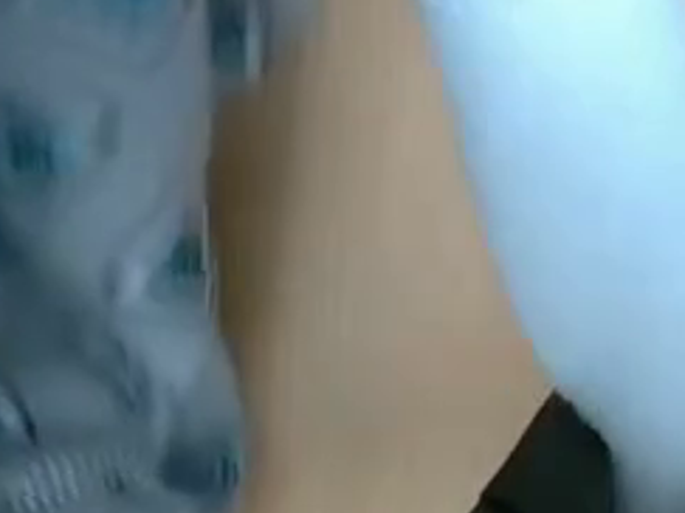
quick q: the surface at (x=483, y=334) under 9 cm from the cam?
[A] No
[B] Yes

[A]

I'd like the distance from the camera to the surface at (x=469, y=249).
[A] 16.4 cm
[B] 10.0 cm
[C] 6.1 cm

[A]

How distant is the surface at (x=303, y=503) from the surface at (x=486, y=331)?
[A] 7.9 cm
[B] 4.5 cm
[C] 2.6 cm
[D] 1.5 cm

[B]

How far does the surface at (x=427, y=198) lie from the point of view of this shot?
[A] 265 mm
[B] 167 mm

[B]

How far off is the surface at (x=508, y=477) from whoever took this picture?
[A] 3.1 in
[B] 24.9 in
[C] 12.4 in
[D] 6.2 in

[A]

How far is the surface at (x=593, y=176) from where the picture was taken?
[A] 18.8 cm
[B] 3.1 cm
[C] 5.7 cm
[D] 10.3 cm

[D]

